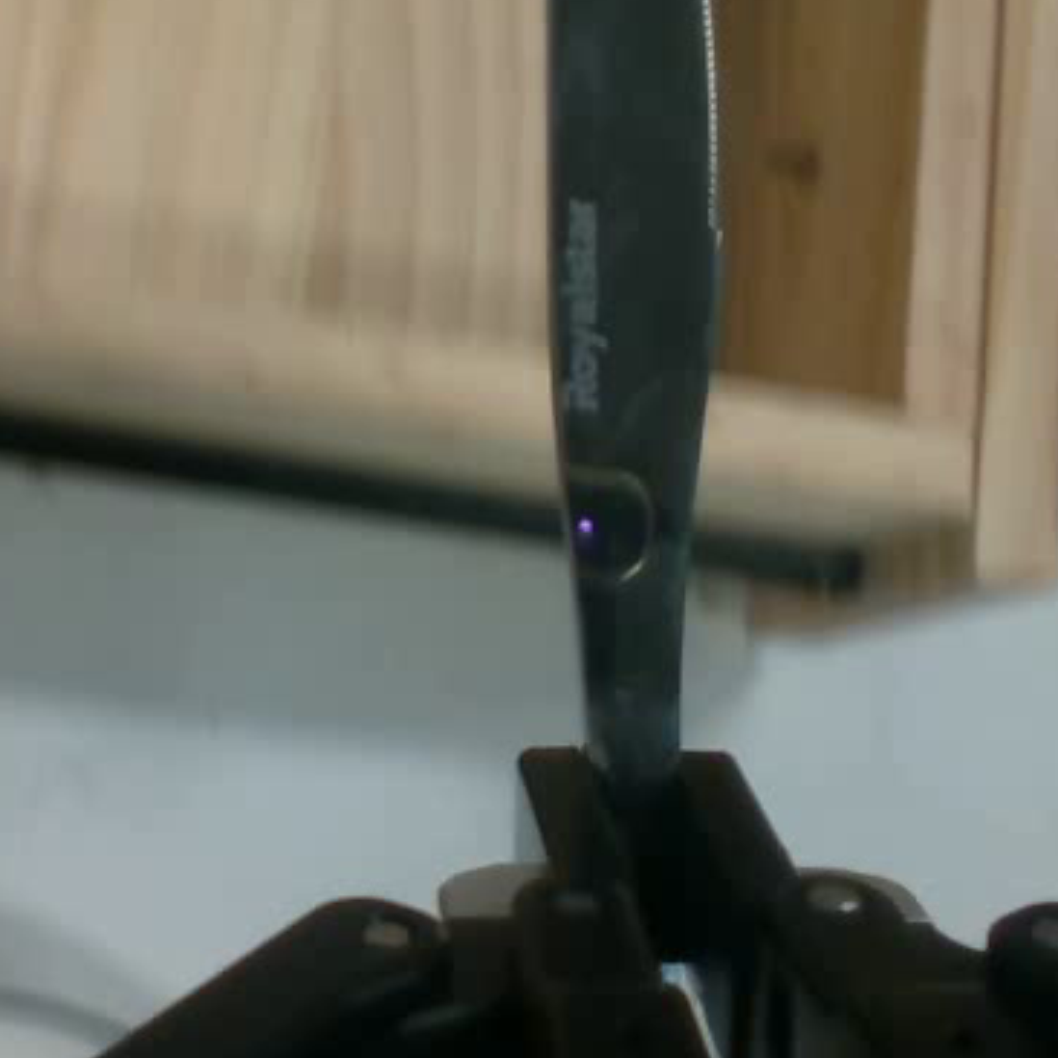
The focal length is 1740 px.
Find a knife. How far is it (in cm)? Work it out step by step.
Pixel: (669, 342)
Edge pixels: (553, 317), (715, 317)
Apparent span = 715 - 553 = 162 px
Actual span: about 1.5 cm
Depth = focal length * actual span / apparent span = 1740 * 1.5 / 162 = 16.1 cm
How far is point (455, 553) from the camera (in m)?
0.41
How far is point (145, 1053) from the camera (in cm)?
11.6
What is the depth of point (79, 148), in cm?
40.7
